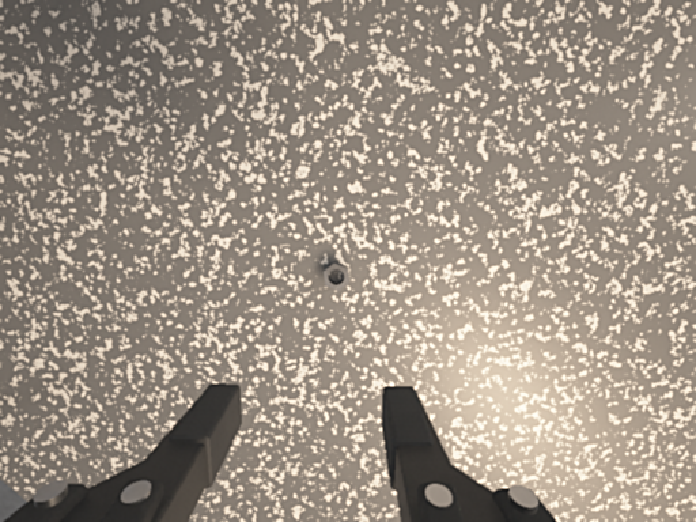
camera to the surface at (328, 233) distance pls
Roughly is fine. Tell me briefly.
Somewhere near 21 centimeters.
depth of the nut near (331, 282)
Roughly is fine. Tell me briefly.
21 centimeters, roughly.
Can you tell me whether the surface at (408, 403) or the surface at (549, 223) is closer to the camera? Tell me briefly.
The surface at (408, 403).
Say how far the nut near (331, 282) is from the surface at (642, 61). Roughly is fine. Tell me briefly.
That's roughly 23 centimeters.
